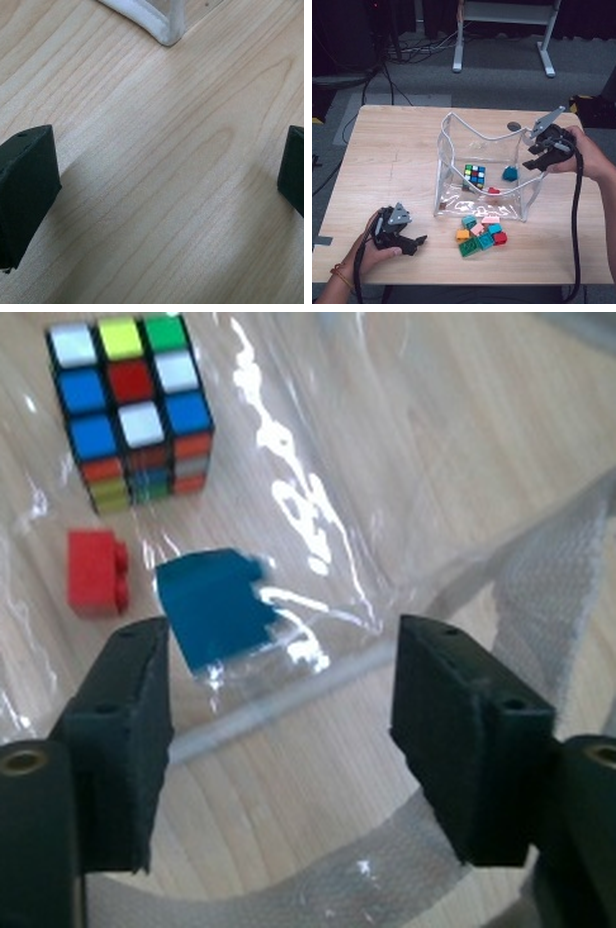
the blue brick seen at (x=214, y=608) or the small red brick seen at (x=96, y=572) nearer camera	the small red brick
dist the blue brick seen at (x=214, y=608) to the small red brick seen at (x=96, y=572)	2.3 inches
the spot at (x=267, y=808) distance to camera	9.8 inches
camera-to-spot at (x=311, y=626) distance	10.6 inches
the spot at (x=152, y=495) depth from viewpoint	9.9 inches
